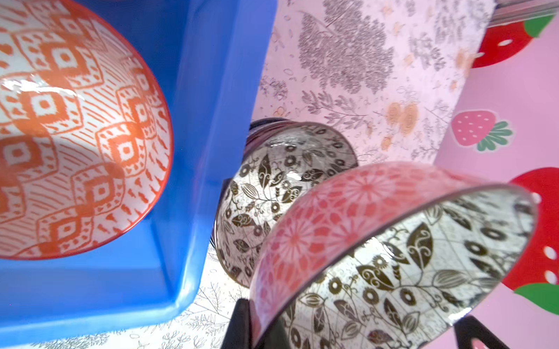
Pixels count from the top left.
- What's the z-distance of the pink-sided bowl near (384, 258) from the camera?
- As far as I can tell, the pink-sided bowl near (384, 258) is 142 mm from the camera.
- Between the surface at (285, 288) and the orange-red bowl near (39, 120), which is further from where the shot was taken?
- Comparing the surface at (285, 288) and the orange-red bowl near (39, 120), the more distant object is the orange-red bowl near (39, 120).
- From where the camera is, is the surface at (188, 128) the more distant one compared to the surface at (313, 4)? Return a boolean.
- false
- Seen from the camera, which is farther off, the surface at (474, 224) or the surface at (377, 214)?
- Comparing the surface at (377, 214) and the surface at (474, 224), the more distant object is the surface at (474, 224).
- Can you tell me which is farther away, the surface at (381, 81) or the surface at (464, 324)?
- For the surface at (381, 81) versus the surface at (464, 324), the deeper object is the surface at (381, 81).
